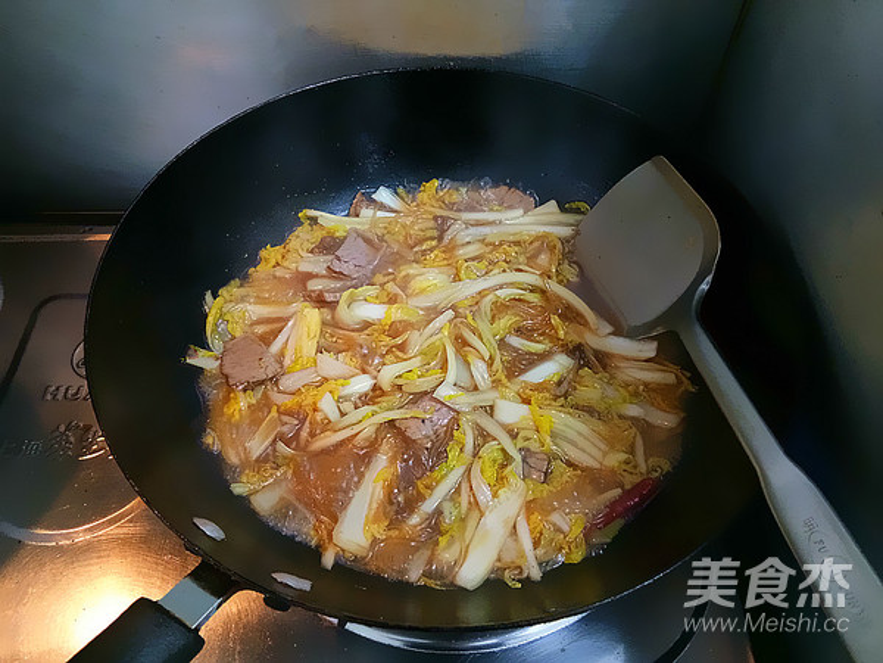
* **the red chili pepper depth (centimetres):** 40.6
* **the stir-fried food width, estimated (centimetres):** 23.6
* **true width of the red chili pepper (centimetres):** 1.1
